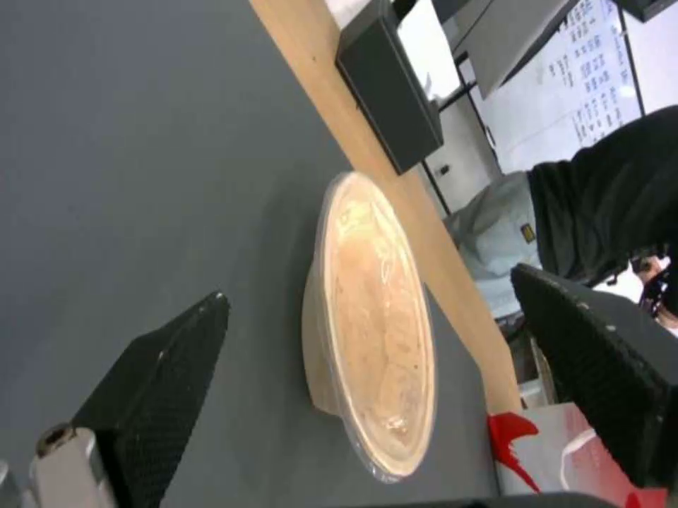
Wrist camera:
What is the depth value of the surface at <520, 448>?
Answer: About 55.8 cm.
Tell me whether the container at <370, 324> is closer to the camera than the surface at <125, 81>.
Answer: no
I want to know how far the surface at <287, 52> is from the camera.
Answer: It's 45.7 cm away.
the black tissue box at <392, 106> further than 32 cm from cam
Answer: yes
